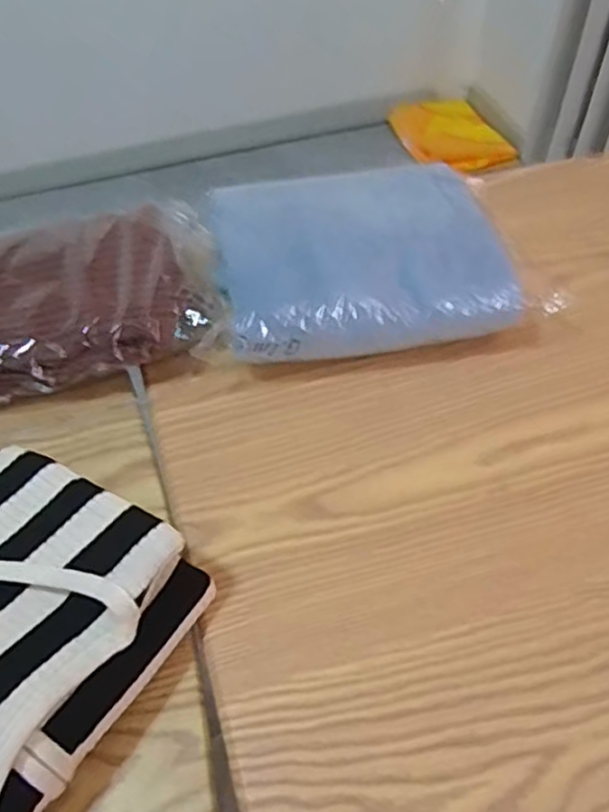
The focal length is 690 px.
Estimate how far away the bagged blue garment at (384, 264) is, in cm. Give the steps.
Endpoints: (218, 284), (506, 246)
Actual span ≈ 23.2 cm
Span in the image = √((506 - 218)² + (284 - 246)²) = 290 px
Distance from the camera = focal length × actual span / span in the image = 690 × 23.2 / 290 = 55.2 cm
